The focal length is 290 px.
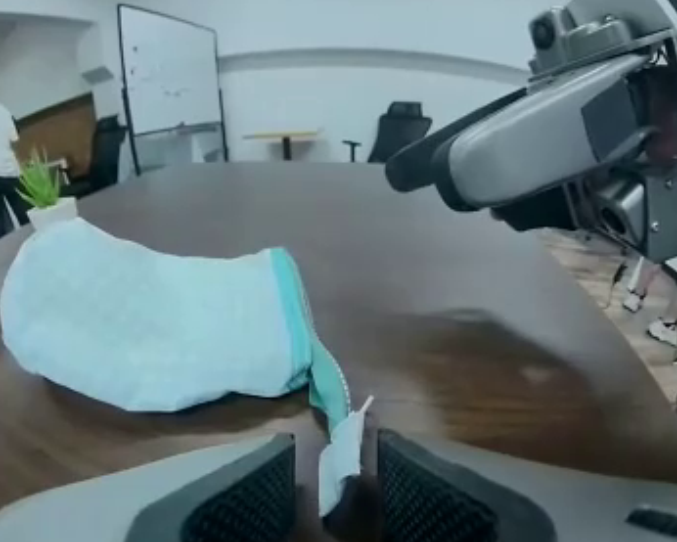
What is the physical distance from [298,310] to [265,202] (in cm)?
28.7

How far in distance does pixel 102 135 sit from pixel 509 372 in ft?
12.124

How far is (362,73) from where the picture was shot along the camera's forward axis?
2499 mm

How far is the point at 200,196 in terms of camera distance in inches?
17.68

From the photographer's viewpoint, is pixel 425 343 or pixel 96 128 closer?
pixel 425 343

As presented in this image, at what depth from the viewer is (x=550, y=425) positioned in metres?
0.119

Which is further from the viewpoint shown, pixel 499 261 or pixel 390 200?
pixel 390 200

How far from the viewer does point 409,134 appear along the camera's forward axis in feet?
8.255

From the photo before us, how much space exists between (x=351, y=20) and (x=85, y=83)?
3037mm

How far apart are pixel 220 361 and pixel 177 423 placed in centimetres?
3.7

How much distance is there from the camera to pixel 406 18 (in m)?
2.165

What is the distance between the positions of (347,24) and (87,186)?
115.62 inches

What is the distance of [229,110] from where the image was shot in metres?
2.682

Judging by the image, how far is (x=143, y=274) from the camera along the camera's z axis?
172 millimetres

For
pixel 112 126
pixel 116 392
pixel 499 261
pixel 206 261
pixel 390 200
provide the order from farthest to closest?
1. pixel 112 126
2. pixel 390 200
3. pixel 499 261
4. pixel 206 261
5. pixel 116 392

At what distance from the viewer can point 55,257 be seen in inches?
5.01

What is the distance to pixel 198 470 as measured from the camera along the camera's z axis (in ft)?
0.214

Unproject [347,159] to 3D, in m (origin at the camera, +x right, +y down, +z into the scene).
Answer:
(0.092, -1.127, 2.900)

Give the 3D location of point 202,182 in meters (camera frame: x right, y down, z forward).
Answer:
(-0.263, -0.174, 0.535)

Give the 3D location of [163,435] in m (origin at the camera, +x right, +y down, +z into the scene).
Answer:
(-0.080, 0.075, 0.112)

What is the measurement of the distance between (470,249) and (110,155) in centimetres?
339.2

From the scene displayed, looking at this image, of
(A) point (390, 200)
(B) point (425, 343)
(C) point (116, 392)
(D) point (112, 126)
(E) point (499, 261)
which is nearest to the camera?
(C) point (116, 392)
